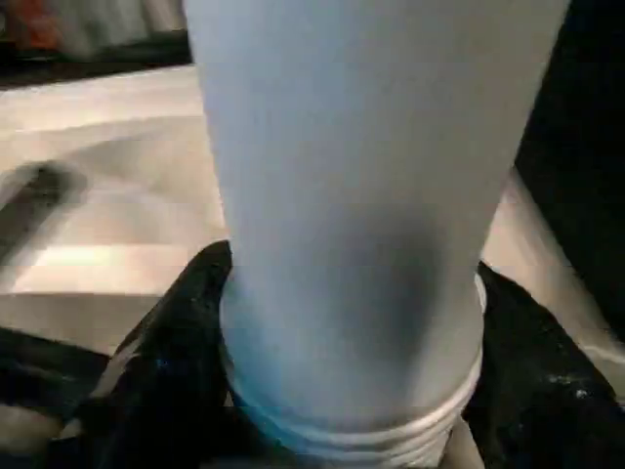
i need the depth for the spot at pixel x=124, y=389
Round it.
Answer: about 0.06 m
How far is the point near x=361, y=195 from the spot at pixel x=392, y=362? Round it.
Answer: about 0.03 m
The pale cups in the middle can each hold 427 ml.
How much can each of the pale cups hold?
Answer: 427 ml
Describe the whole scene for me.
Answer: A stack of pale, upside-down cups fills the middle of the view, with black gripper fingers on either side near the bottom. Behind it is a blurry, light-coloured surface, and the right side of the background is very dark.
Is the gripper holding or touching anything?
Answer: Yes, its black fingers appear to be gripping a pale stack of cups near the rims.
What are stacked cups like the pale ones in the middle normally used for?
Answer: They are normally used for holding drinks.
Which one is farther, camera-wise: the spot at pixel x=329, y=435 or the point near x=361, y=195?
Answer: the spot at pixel x=329, y=435
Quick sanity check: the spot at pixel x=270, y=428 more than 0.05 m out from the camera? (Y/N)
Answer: Y
